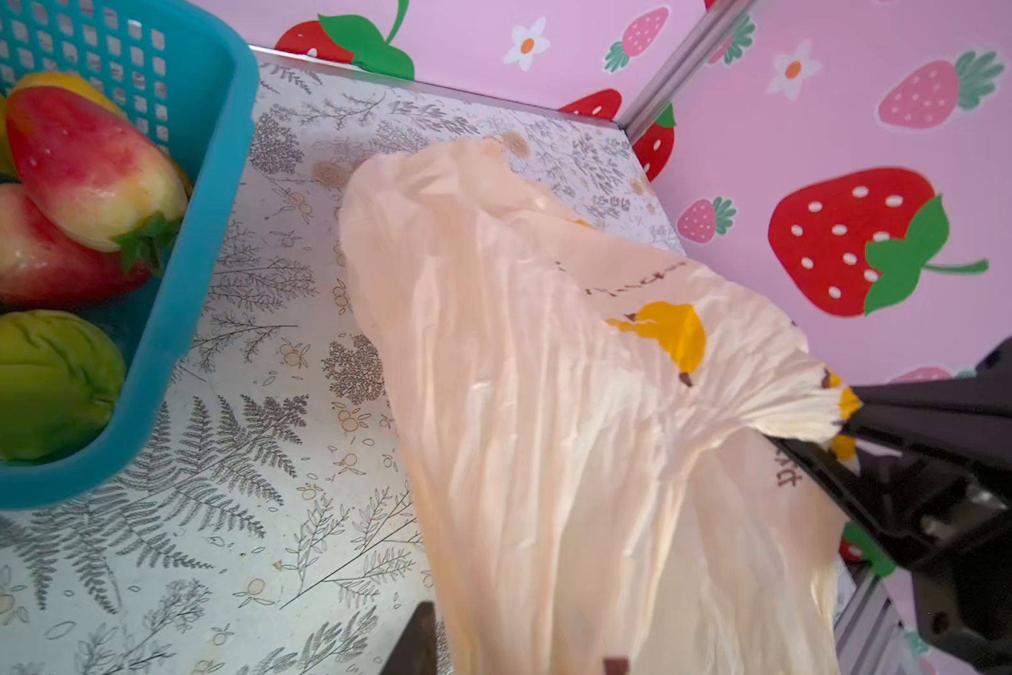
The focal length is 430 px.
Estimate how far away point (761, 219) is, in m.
0.628
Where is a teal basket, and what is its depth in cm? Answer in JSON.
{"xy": [94, 23], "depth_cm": 23.7}
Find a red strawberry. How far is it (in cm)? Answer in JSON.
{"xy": [856, 230], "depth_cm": 54.6}
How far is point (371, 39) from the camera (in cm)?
45.5
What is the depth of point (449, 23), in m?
0.474
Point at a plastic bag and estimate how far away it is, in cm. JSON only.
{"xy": [577, 357], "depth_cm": 11.6}
